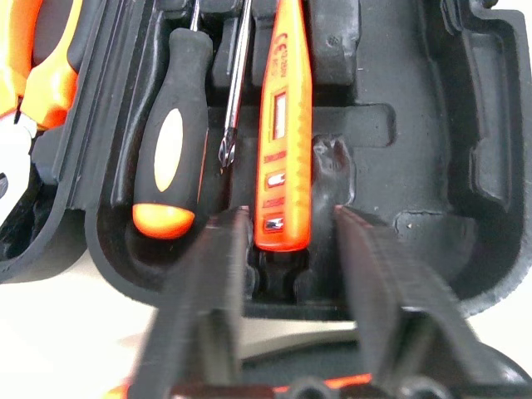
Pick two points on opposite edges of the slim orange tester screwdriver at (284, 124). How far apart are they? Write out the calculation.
Real size ≈ 1.8 cm
Endpoints: (260, 124), (311, 126)
Size in pixels = sqrt((311 - 260)^2 + (126 - 124)^2) = 51 px
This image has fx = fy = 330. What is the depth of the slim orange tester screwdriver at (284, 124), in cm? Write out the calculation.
Depth = focal length * real size / size in pixels = 330 * 1.8 / 51 = 11.6 cm
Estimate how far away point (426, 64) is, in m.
0.128
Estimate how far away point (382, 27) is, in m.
0.135
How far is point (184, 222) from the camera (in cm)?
10.9
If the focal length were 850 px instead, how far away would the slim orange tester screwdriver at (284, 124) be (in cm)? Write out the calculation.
Depth = focal length * real size / size in pixels = 850 * 1.8 / 51 = 30.0 cm
